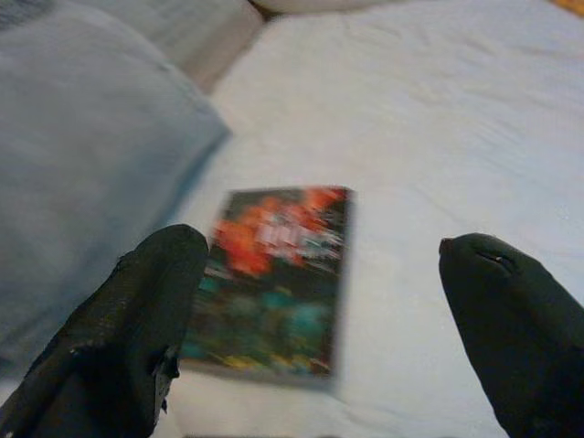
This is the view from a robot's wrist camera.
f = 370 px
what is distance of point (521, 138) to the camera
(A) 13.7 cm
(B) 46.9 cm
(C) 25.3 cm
(B) 46.9 cm
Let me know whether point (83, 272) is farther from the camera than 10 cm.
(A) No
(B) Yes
(B) Yes
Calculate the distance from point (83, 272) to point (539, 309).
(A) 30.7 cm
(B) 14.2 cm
(A) 30.7 cm
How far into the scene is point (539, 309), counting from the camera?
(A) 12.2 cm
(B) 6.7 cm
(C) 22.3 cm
(B) 6.7 cm
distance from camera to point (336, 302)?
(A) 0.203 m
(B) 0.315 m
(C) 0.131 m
(B) 0.315 m
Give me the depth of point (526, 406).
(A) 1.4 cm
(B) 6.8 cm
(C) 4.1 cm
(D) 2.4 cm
(B) 6.8 cm
